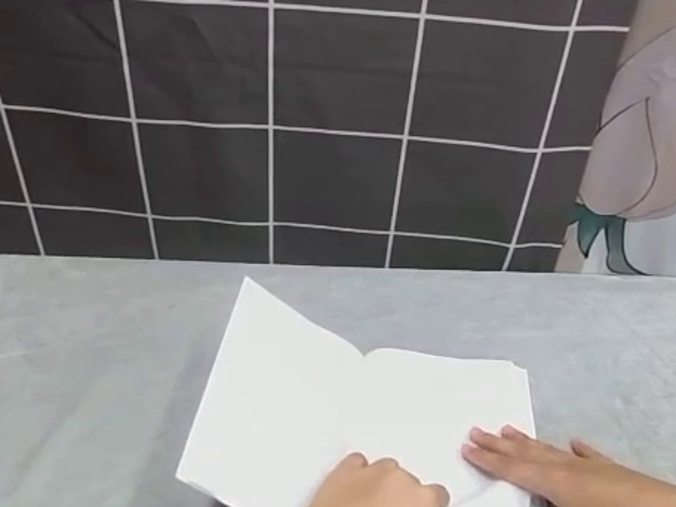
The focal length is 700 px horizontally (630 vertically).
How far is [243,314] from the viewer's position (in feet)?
1.822

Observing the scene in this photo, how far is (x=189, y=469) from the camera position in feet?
1.425

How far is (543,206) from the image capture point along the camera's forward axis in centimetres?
68.2

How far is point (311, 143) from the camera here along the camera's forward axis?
650 mm

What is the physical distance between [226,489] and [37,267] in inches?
16.06

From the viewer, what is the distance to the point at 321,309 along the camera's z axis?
687mm

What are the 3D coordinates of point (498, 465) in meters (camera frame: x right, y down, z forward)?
(0.118, 0.172, 0.522)

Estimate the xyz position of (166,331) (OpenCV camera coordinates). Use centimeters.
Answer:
(-16.2, 8.1, 67.0)

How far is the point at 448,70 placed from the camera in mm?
595

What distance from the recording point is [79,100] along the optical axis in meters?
0.622

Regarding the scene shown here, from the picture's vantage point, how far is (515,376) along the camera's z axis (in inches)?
24.51

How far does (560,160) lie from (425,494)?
0.378 metres

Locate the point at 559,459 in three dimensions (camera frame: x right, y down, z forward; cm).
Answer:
(15.7, 16.1, 50.0)

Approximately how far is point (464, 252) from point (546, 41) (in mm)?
252

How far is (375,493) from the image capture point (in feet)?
1.407

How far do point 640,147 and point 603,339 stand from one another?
0.205 meters
